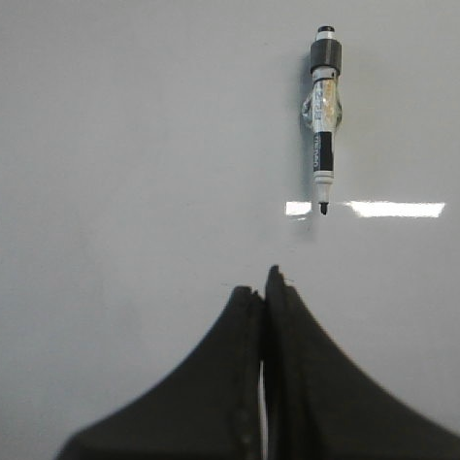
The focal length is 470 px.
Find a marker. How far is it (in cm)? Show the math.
Position in the image: (320, 107)
Opposite edges: (321, 26), (321, 213)
Apparent size = 213 − 26 = 187 px
Actual size ≈ 13.7 cm
Distance = focal length × actual size / apparent size = 470 × 13.7 / 187 = 34.4 cm
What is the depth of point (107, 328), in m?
0.35
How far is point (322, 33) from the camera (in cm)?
34.8
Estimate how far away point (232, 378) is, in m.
0.08
